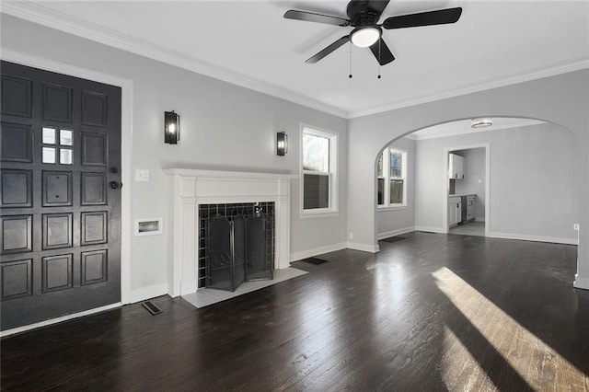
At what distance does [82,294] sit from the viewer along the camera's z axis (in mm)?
2633

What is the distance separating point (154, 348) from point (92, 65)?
266 cm

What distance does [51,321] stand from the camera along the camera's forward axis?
8.11 ft

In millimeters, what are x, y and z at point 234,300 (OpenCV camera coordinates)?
(-658, 1139, 2994)

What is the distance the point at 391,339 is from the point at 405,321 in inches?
14.9

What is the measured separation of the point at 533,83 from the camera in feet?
11.8

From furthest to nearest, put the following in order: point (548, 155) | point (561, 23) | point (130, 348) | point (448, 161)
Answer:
point (448, 161) → point (548, 155) → point (561, 23) → point (130, 348)

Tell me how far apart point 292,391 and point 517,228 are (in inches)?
282

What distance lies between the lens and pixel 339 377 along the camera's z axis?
1.77 meters

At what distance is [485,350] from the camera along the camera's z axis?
2.08 m

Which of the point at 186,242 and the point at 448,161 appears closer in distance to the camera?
the point at 186,242

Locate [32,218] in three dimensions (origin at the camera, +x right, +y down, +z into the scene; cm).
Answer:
(-228, 20, 239)

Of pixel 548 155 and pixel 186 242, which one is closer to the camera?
pixel 186 242

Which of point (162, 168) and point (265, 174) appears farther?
point (265, 174)

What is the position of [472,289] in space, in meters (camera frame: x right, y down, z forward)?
(2.16, 1.13, 3.33)

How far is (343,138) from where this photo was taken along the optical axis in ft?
18.2

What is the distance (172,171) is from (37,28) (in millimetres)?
1631

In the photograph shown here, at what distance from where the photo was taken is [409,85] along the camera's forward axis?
407cm

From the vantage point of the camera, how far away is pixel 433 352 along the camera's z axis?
6.68 feet

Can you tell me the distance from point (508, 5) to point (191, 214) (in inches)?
141

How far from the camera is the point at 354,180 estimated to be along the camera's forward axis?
554cm

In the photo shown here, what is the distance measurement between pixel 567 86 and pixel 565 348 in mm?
3109

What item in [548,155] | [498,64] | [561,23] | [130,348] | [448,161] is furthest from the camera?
[448,161]
